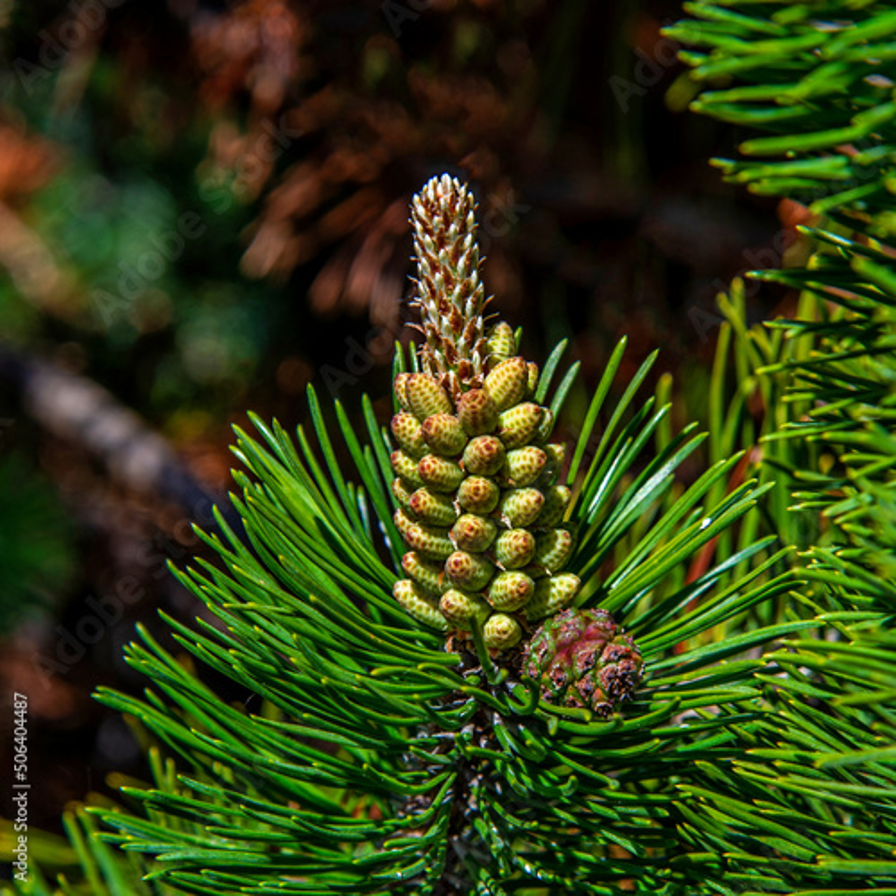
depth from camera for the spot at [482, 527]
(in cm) 22.8
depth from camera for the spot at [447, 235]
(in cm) 22.9
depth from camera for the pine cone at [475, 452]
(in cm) 22.7
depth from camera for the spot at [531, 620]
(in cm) 23.9
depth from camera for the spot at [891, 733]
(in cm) 21.2
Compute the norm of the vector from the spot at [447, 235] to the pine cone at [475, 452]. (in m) 0.036
